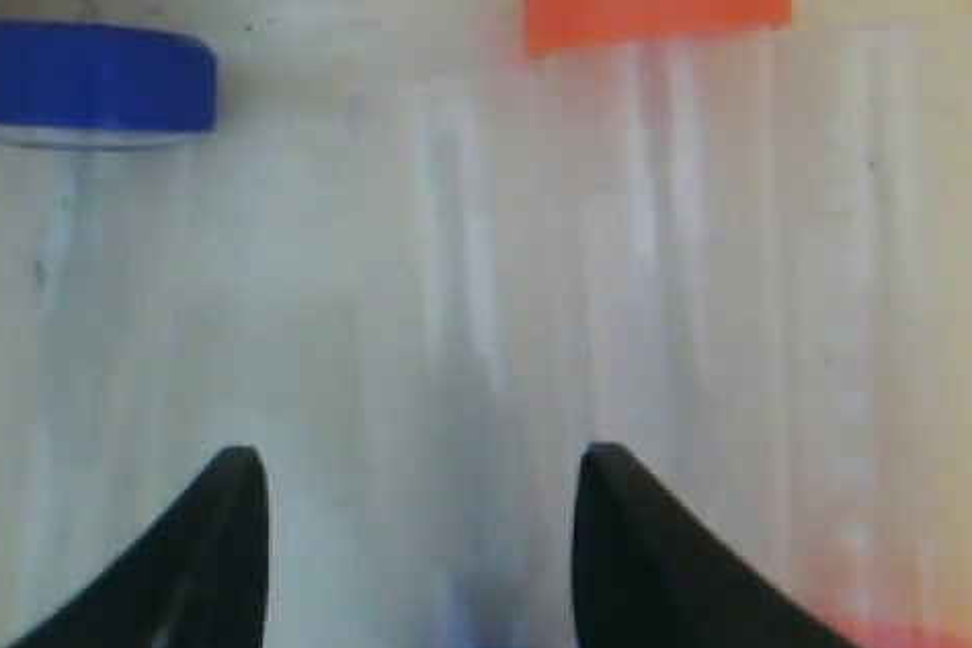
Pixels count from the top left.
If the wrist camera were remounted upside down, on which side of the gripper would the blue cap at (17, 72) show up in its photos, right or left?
right
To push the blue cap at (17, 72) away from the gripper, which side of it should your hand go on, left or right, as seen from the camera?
right
